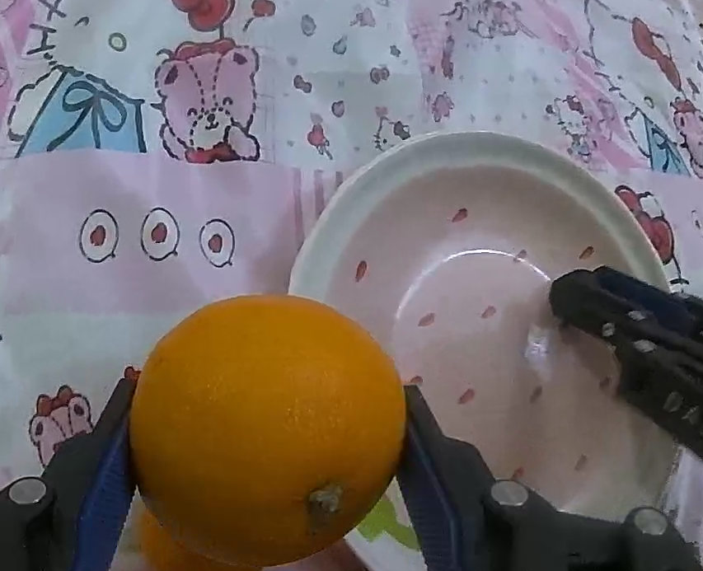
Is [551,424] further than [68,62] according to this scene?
Yes

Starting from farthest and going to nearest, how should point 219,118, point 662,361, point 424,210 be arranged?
point 424,210 > point 219,118 > point 662,361

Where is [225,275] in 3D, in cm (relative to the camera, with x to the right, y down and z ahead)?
(-4.6, -0.4, 18.1)

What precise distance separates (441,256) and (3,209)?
0.586 ft

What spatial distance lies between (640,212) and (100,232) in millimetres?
267

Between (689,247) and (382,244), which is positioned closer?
(382,244)

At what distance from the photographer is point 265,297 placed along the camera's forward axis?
0.104 metres

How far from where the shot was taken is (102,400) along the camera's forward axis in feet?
0.509

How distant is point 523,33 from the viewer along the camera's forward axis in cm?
26.6

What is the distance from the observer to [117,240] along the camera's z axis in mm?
166

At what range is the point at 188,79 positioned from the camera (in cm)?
19.2

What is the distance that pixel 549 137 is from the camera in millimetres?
249

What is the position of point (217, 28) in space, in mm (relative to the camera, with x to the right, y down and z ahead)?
(-57, -116, 202)

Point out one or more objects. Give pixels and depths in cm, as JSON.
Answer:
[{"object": "Hello Kitty tablecloth", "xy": [116, 231], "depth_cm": 16.6}]

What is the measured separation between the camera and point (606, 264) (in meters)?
0.236

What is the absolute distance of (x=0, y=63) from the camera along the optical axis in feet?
0.527

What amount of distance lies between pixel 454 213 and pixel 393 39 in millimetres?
90

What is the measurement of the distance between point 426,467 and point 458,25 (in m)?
0.235
